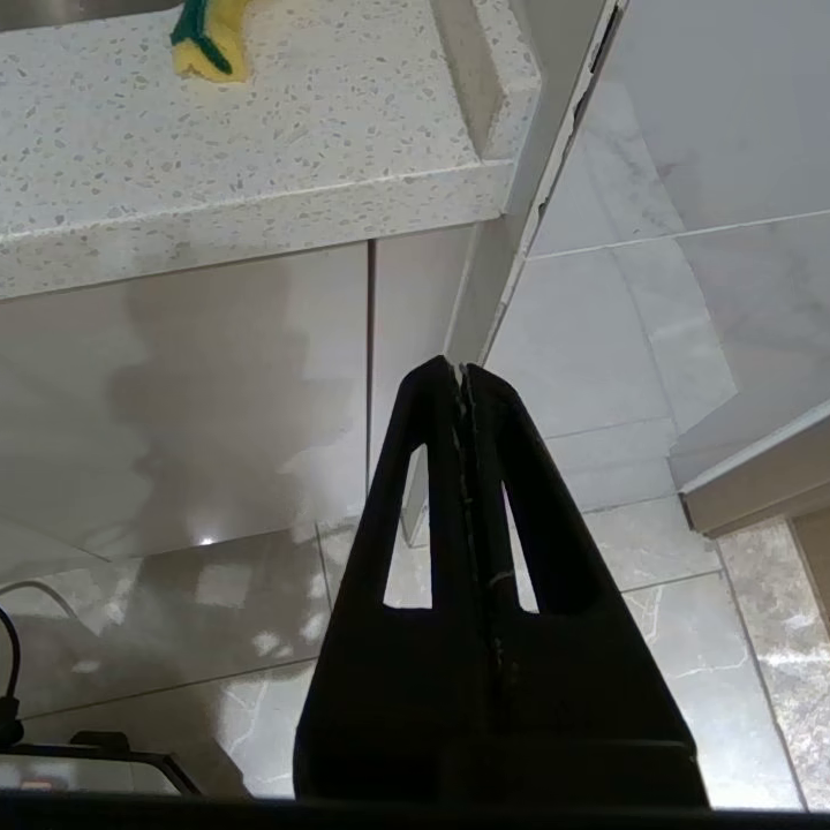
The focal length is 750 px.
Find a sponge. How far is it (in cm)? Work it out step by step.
Position in the image: (206, 42)
Endpoints: (171, 40), (242, 41)
Span in pixels = √((242 − 171)² + (41 − 40)²) = 71 px
Actual span ≈ 2.8 cm
Distance = focal length × actual span ÷ span in pixels = 750 × 2.8 ÷ 71 = 29.6 cm
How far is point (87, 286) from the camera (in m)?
0.322
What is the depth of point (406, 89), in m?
0.308
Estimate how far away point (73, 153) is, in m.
0.291
